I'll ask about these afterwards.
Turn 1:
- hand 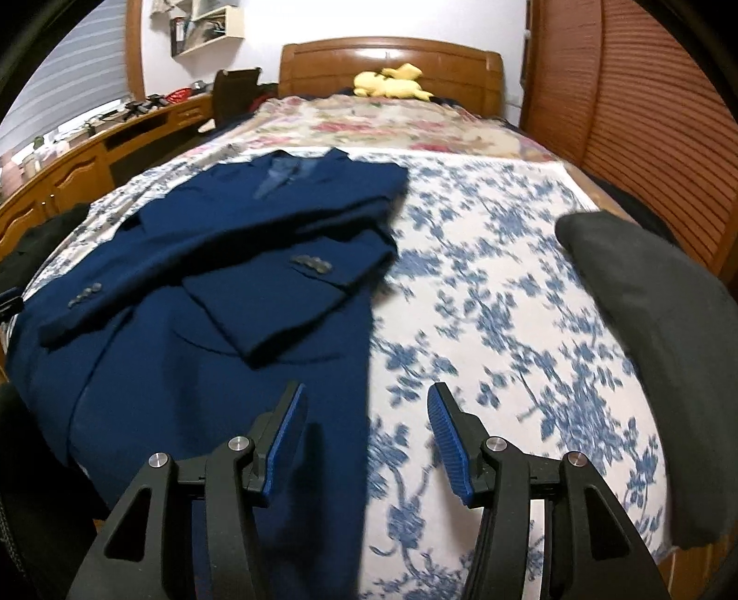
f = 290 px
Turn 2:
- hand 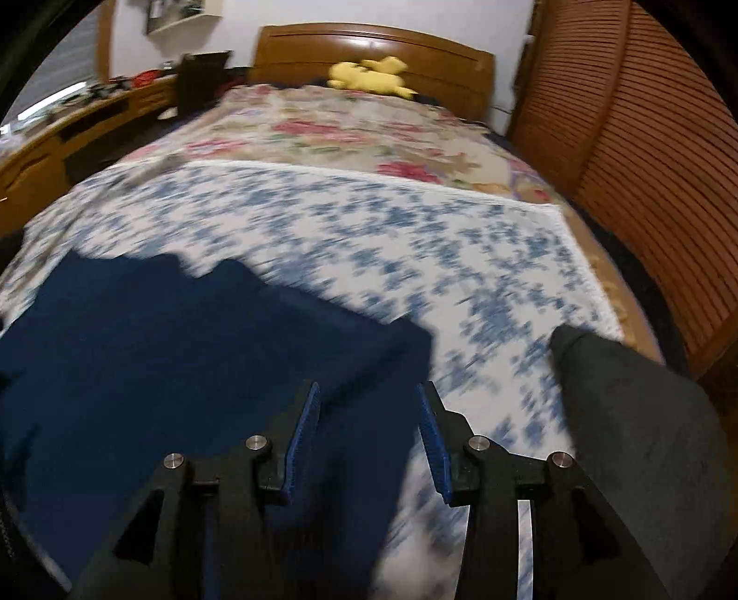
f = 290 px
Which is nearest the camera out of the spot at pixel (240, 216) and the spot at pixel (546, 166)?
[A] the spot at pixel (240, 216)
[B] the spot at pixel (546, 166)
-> A
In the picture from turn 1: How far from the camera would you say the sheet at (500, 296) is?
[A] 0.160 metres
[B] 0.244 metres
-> B
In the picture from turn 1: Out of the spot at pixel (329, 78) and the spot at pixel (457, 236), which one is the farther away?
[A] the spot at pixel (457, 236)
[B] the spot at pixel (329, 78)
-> B
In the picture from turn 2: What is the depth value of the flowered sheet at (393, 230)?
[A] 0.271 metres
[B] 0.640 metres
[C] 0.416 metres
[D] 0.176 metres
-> C
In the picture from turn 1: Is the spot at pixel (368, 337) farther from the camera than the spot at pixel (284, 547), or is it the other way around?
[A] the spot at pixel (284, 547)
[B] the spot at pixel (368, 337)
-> B
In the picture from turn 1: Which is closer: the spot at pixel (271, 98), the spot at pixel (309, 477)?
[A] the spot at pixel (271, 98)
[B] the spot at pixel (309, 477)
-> B
